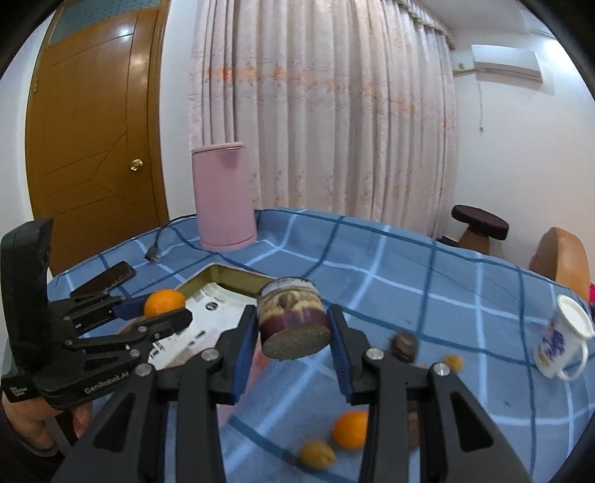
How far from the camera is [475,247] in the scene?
1.53 meters

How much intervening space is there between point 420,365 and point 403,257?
0.723 feet

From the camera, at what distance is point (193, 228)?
56.3cm

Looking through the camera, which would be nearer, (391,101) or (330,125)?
(330,125)

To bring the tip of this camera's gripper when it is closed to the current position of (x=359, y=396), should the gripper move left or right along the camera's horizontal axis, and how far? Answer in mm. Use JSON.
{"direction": "right", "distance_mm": 22}

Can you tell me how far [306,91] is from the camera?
1019 mm

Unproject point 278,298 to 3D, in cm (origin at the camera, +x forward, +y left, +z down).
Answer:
(10.0, 0.5, 2.0)

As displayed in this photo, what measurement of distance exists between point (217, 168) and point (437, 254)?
45.0cm

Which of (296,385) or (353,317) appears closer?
(296,385)

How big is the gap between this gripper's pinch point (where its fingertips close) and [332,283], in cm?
25.0

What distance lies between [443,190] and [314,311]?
97.62 inches

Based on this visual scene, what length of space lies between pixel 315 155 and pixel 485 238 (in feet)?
5.33

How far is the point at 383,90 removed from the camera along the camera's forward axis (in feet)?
3.75

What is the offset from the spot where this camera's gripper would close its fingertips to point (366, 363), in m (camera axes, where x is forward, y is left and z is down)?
(-0.056, -0.026, 0.003)

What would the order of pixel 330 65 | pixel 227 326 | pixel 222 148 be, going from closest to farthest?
pixel 227 326 → pixel 222 148 → pixel 330 65

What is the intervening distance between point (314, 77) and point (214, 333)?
1357 mm

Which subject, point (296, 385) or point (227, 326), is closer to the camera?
point (296, 385)

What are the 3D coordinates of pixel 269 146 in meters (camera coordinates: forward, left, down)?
(1.073, 0.110, -0.551)

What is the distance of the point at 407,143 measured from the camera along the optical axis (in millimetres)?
1448

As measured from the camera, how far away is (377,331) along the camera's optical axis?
0.882ft

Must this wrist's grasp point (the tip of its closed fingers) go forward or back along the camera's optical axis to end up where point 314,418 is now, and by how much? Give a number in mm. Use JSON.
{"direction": "forward", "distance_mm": 41}

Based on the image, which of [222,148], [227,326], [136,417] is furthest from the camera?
[222,148]

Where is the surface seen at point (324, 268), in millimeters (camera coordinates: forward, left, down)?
(413, -63, 26)

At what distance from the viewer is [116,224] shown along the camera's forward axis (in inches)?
35.29

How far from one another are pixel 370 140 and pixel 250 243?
1.17 metres

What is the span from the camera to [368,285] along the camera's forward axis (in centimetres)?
35.3

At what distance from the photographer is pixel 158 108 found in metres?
0.80
